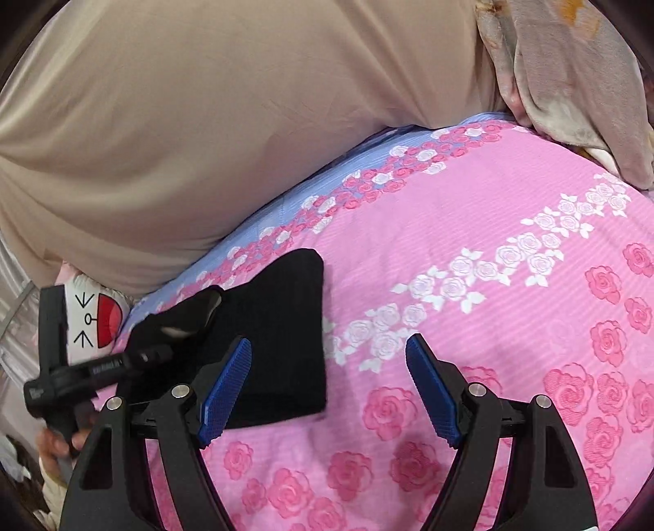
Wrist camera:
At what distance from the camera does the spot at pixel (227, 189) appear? 45.7 cm
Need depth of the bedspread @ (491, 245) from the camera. 19.9 cm
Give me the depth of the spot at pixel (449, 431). 6.5 cm
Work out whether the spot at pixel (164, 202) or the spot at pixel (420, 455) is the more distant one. the spot at pixel (164, 202)
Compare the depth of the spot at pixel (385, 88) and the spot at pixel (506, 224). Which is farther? the spot at pixel (385, 88)
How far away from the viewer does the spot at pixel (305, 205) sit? 47.2 cm
